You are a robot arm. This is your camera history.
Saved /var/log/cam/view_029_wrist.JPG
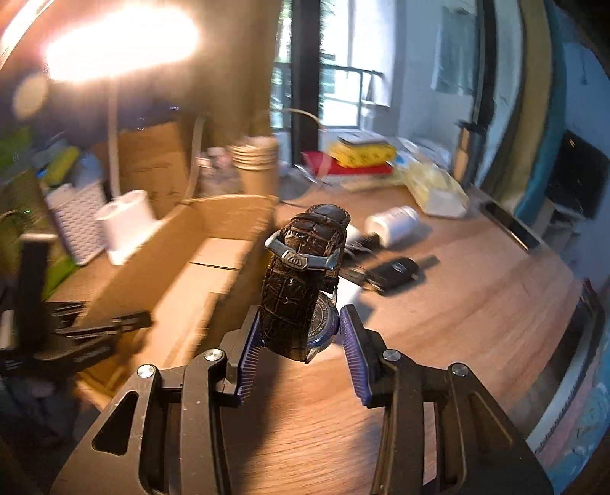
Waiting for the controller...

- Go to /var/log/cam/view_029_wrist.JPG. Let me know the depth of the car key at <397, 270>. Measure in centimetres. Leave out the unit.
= 25.5
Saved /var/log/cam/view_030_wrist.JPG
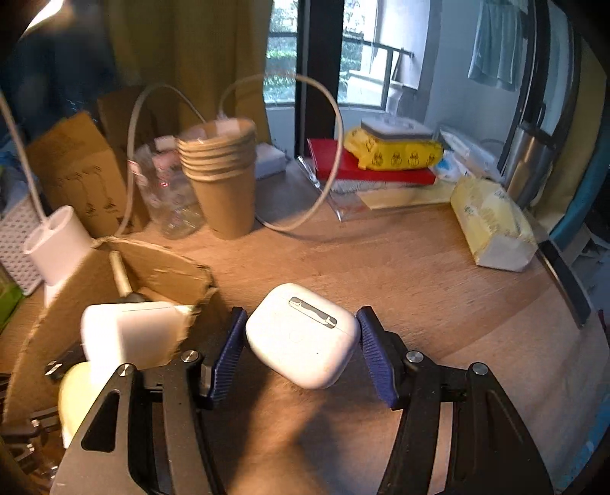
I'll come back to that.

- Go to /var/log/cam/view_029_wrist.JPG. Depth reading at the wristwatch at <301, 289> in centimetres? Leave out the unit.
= 9.1
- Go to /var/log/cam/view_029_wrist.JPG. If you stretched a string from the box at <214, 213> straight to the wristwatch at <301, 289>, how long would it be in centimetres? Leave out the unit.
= 24.9
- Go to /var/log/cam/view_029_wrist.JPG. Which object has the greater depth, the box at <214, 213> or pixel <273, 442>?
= box at <214, 213>
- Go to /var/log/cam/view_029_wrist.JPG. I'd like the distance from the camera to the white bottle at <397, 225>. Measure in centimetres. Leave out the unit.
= 29.2
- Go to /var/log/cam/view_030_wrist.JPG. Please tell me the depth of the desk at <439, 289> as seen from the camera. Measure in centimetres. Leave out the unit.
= 19.9
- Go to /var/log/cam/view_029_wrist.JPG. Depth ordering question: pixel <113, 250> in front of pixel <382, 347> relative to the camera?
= No
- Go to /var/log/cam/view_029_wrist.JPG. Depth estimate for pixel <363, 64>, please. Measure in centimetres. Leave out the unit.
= 175.3
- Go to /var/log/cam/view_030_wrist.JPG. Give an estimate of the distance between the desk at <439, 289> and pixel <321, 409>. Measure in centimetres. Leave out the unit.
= 15.5
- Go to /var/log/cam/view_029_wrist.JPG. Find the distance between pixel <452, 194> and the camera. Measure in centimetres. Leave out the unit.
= 33.6
